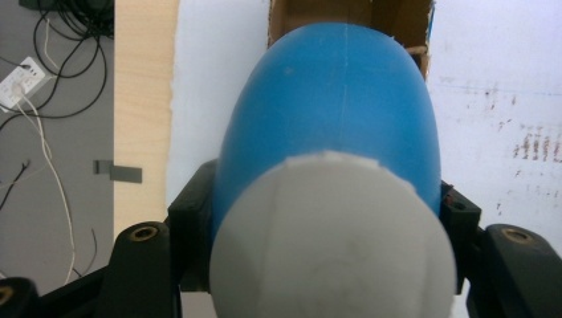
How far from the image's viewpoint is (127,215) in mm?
406

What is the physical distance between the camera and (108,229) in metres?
1.121

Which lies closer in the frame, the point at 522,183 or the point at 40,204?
the point at 522,183

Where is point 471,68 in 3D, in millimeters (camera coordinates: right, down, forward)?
(215, -102, 320)

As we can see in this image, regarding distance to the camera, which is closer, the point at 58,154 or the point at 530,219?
the point at 530,219

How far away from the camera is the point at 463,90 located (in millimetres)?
325

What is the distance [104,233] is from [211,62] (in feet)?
3.519

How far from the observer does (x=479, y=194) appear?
1.153 ft

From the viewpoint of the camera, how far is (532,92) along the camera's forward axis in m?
0.325

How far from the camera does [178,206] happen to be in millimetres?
76

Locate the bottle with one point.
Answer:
(332, 113)

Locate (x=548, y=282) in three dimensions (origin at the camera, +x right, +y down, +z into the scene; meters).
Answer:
(0.052, 0.024, 0.056)

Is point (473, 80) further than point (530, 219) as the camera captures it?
No

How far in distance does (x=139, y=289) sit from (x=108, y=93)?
46.23 inches

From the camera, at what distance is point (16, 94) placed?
1.047 metres

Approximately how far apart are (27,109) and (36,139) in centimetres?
11.5

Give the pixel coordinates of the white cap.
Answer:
(332, 244)

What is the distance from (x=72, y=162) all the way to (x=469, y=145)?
1.262m

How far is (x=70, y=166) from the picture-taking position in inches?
42.84

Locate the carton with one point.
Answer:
(292,16)
